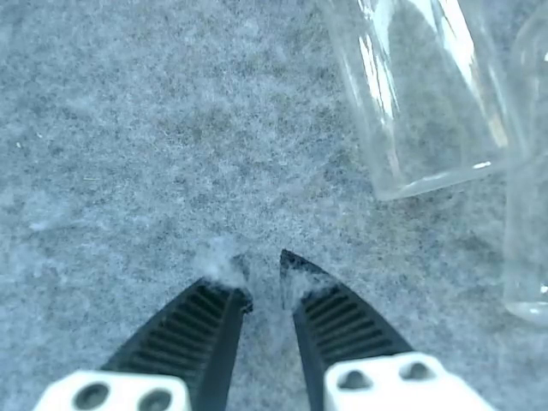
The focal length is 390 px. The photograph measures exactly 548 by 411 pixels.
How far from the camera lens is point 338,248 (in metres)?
0.133

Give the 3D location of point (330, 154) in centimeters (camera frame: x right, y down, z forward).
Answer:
(2.0, -1.8, 13.5)

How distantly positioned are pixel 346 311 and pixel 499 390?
0.068m

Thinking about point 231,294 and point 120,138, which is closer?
point 231,294

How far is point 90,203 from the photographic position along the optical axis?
14.0 cm

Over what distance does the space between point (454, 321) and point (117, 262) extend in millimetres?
117

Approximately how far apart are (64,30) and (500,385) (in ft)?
0.654

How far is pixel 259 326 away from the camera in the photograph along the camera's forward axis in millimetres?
133

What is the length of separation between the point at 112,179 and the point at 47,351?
0.213 ft

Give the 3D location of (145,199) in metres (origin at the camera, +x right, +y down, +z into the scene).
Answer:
(-0.046, -0.002, 0.139)

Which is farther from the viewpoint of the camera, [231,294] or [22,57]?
[22,57]

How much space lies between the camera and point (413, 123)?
0.134 metres

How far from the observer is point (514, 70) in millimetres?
133

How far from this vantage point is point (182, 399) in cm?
7.1

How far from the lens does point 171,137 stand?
0.140 metres

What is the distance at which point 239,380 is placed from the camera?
0.132 metres

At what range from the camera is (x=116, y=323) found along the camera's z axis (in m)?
0.136

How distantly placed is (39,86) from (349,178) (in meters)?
0.120

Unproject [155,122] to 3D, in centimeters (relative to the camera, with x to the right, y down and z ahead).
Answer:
(-4.3, -3.0, 14.1)

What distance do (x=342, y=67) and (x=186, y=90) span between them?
57 millimetres
